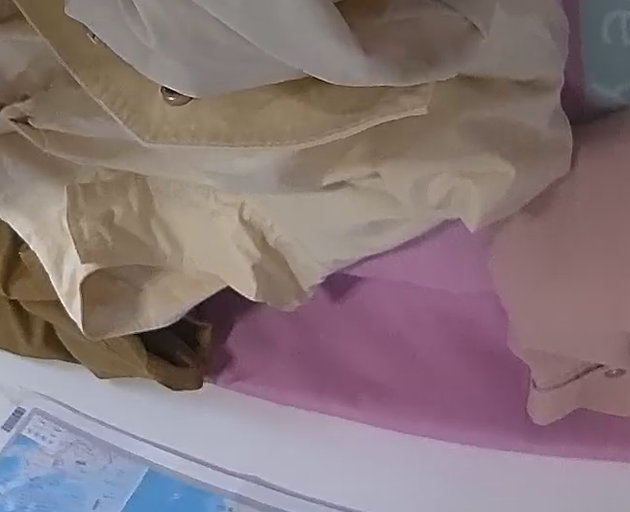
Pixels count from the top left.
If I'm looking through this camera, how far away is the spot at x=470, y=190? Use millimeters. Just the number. 253
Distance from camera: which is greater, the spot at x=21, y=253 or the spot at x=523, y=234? spot at x=21, y=253
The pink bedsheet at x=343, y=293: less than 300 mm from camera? No
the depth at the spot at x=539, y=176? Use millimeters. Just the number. 258
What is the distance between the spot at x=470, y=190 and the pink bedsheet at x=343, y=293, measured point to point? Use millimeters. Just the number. 247
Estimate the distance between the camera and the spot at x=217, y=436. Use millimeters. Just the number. 466
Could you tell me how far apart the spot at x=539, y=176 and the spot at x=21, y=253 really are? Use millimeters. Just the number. 391
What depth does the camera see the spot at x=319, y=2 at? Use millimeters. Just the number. 79
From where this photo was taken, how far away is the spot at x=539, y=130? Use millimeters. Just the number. 246
